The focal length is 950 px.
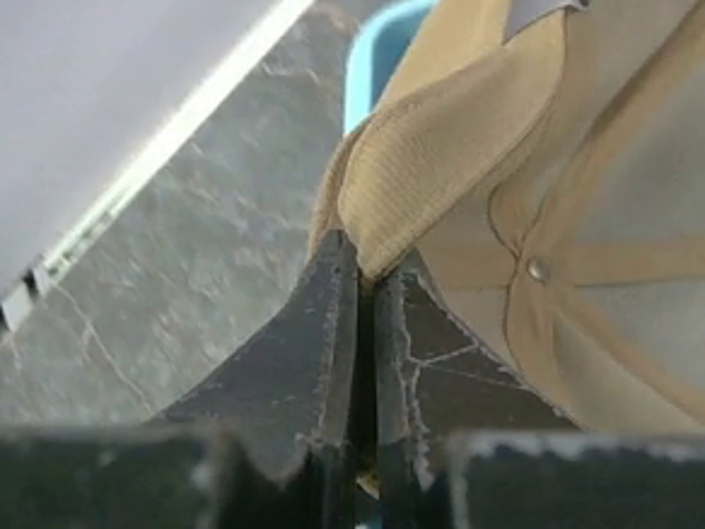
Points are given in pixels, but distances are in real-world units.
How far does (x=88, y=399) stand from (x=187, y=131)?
143mm

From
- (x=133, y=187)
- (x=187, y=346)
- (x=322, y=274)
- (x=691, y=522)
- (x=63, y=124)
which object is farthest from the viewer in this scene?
(x=63, y=124)

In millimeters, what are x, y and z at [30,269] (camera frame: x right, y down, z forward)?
(-192, 2, 572)

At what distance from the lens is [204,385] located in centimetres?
9.0

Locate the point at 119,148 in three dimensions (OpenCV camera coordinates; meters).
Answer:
(-0.143, -0.072, 0.579)

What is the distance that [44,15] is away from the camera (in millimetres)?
494

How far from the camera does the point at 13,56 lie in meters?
0.504

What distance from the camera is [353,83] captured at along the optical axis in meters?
0.317

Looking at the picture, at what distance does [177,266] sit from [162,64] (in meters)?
0.147

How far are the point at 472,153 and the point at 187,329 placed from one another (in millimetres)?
336

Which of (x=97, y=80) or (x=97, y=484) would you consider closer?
(x=97, y=484)

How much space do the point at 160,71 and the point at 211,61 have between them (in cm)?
3.0

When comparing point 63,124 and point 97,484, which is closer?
point 97,484

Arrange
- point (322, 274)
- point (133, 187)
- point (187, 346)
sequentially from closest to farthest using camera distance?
point (322, 274) → point (187, 346) → point (133, 187)

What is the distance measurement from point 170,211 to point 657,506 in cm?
46.0

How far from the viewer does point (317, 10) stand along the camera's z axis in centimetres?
46.0

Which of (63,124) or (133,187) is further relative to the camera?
(63,124)

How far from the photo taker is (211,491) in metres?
0.034

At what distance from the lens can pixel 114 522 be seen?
0.034 metres

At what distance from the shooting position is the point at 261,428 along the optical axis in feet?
0.256

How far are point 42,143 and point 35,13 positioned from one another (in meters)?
0.088

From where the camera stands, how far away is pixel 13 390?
0.513 meters

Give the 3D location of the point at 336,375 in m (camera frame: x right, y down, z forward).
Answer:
(-0.001, 0.010, 0.091)
